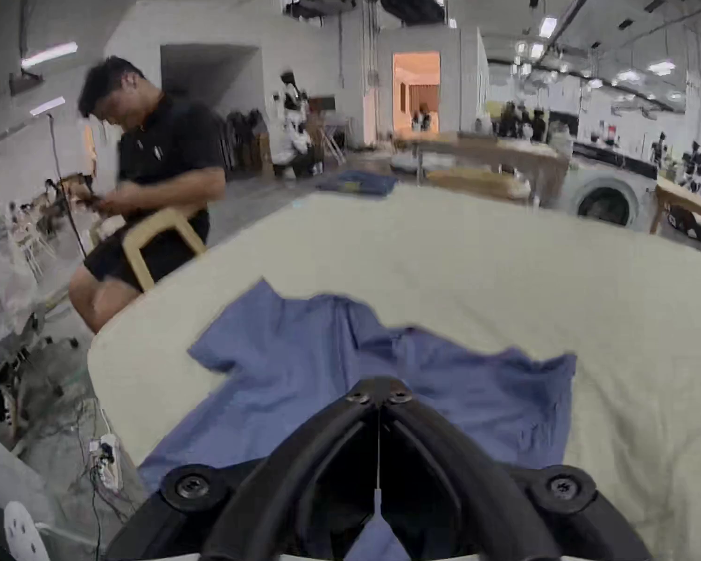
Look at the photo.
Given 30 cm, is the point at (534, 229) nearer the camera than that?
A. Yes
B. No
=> B.
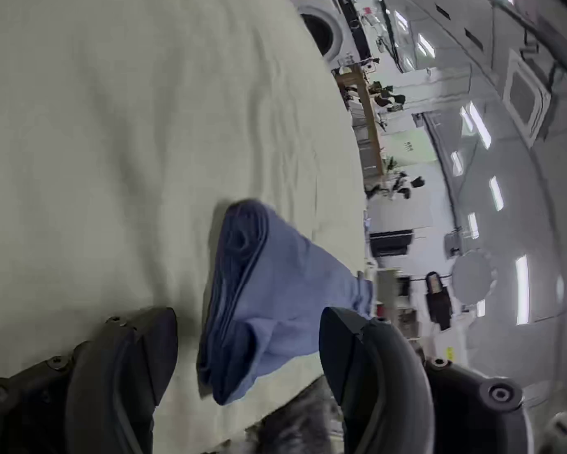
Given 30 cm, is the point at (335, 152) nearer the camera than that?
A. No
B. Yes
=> A.
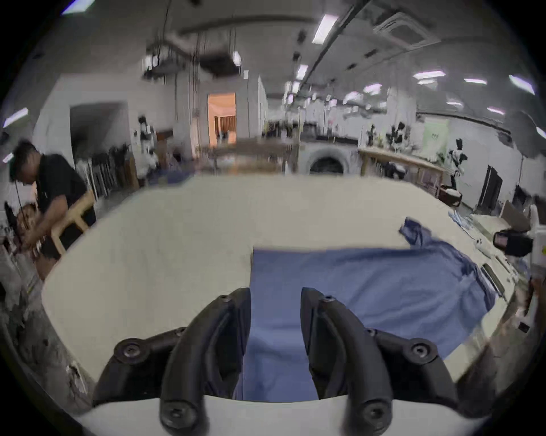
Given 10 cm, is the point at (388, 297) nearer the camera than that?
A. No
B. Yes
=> A.
